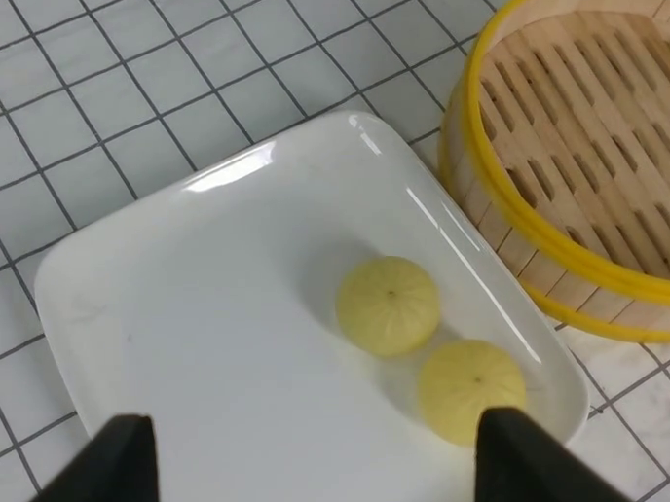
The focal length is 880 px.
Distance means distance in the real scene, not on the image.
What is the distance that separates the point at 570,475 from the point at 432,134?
0.49 meters

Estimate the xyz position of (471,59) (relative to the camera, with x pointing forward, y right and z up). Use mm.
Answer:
(523, 80, 112)

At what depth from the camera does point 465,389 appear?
447 mm

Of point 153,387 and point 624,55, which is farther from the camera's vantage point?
point 624,55

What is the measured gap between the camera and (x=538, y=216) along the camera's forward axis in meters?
0.48

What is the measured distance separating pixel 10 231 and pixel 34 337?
0.07 m

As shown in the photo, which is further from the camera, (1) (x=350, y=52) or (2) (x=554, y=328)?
(1) (x=350, y=52)

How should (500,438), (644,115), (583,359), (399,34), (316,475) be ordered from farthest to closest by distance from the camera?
1. (399,34)
2. (644,115)
3. (583,359)
4. (316,475)
5. (500,438)

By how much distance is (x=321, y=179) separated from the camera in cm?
54.3

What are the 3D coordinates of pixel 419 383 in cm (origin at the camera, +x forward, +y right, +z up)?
(46.3, 4.4, -6.9)

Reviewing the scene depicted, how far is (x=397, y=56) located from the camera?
0.60 metres

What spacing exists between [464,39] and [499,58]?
5.8 cm

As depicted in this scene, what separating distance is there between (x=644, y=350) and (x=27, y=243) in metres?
0.36

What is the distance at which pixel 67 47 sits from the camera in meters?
0.58

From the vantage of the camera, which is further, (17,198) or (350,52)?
(350,52)

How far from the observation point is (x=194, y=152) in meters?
0.55

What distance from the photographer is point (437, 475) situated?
1.520 ft

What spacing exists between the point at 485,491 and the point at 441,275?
1.332 feet

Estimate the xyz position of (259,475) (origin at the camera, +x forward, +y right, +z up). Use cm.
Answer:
(45.4, -3.9, -11.6)

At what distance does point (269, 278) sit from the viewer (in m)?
0.51

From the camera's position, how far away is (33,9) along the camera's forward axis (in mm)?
594

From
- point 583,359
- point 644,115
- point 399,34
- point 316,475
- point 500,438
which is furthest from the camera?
point 399,34

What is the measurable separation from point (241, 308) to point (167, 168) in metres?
0.11
